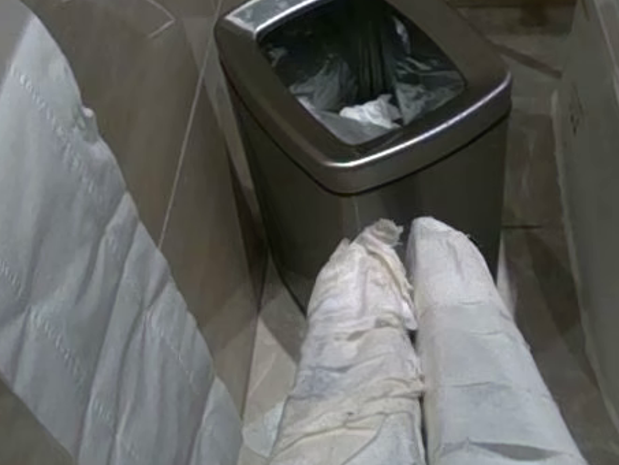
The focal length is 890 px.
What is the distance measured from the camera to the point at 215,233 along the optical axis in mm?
808

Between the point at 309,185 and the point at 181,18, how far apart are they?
167mm

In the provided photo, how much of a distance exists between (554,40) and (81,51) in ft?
2.61

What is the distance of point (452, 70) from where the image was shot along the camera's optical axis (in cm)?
73.2

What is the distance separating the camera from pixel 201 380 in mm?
412

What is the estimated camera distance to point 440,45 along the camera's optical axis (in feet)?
2.42

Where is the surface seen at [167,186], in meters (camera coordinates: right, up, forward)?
(-0.107, 0.033, 0.673)

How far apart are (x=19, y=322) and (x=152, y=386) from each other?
4.32 inches

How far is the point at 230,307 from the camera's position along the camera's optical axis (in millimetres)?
837

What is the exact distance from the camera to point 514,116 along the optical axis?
1.08m

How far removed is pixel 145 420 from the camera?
1.139 feet

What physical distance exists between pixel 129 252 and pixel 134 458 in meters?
0.08

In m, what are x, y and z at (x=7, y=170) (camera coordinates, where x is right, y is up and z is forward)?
(-0.083, 0.017, 0.247)

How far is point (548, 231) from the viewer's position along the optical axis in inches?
37.96

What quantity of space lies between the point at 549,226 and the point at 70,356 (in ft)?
2.52

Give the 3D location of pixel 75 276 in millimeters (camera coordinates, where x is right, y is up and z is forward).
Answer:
(-75, -15, 284)

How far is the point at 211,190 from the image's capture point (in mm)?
793
